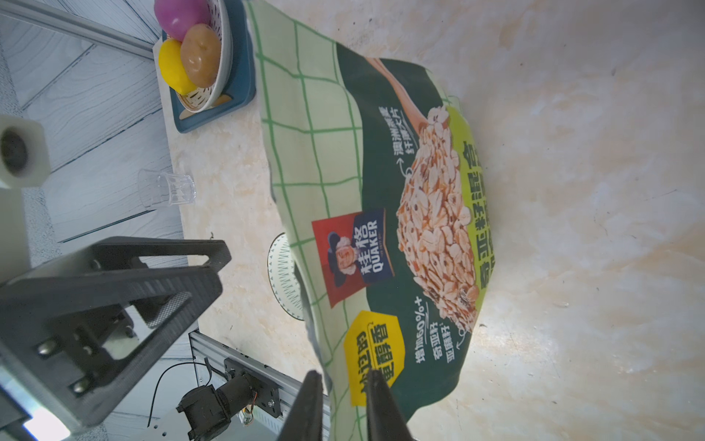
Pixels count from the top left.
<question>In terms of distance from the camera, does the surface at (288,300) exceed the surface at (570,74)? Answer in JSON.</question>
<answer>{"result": true}</answer>
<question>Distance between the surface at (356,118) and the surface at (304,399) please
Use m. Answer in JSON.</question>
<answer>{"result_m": 0.107}</answer>
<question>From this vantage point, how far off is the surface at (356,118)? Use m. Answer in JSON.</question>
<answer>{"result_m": 0.116}</answer>
